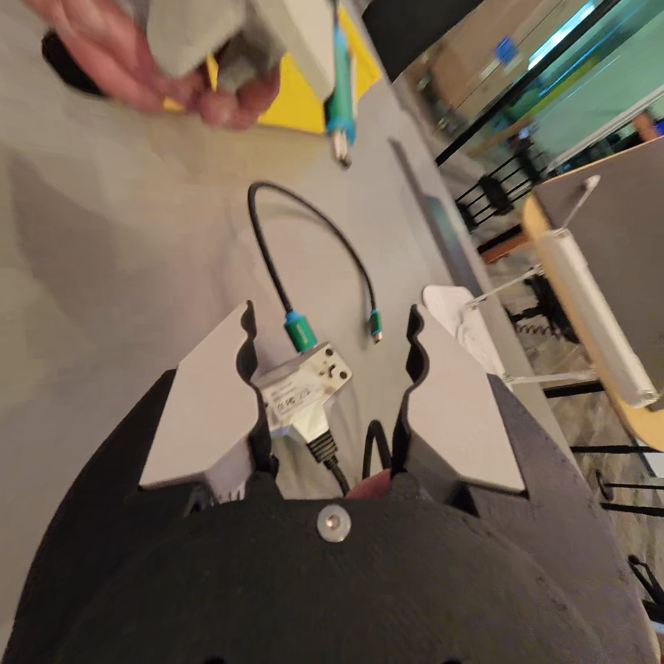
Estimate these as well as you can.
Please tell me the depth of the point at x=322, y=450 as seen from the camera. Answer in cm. 18.8
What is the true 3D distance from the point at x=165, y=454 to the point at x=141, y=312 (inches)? 6.9
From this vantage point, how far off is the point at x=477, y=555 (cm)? 4.6
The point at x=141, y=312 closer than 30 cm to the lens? Yes.
